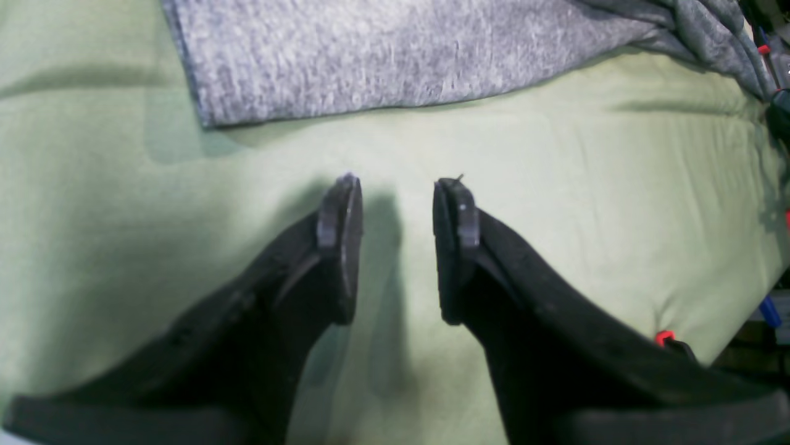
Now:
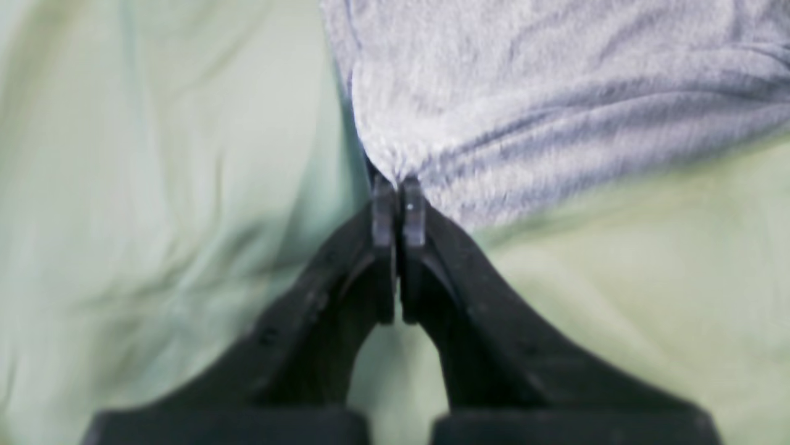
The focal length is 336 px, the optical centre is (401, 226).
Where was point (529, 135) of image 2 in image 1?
out of view
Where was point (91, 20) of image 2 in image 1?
out of view
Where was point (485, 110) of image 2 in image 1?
out of view
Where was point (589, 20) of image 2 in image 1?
out of view
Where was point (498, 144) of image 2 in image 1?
out of view
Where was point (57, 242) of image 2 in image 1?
out of view
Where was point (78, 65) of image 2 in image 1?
out of view
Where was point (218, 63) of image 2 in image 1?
out of view
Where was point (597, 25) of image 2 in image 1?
out of view
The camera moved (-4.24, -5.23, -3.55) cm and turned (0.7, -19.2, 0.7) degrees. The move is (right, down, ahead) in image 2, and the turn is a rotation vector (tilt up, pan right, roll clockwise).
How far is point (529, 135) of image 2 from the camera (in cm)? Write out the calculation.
Same point in image 1: out of view, so can't triangulate
Depth ≈ 17.4 cm
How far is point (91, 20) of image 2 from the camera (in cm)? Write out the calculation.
Same point in image 1: out of view, so can't triangulate
Depth ≈ 17.1 cm
